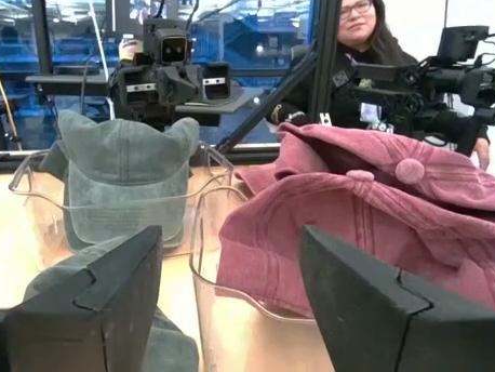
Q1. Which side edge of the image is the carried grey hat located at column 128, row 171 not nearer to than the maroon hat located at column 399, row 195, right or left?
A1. Right

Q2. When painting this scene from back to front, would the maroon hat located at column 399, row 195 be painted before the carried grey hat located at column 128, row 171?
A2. No

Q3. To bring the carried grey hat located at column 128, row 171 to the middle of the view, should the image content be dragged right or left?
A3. Right

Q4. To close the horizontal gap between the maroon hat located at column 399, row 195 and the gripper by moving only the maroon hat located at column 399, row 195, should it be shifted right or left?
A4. Left

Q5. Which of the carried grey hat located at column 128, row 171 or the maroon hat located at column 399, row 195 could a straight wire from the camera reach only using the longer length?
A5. The carried grey hat

